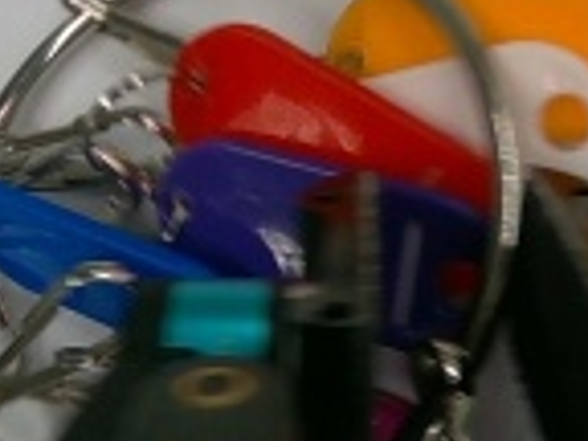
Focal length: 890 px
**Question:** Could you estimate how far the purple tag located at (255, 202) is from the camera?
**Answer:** The depth is 0.099 metres.

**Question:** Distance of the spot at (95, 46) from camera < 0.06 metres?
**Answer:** no

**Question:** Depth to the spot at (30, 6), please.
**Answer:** I'd say 0.147 metres.

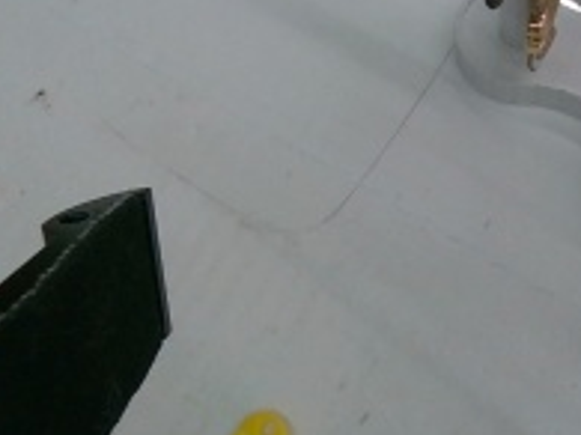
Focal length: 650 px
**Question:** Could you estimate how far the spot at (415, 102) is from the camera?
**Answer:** The depth is 0.278 metres.

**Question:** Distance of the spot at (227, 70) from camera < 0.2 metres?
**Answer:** no

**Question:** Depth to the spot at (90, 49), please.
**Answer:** I'd say 0.340 metres.

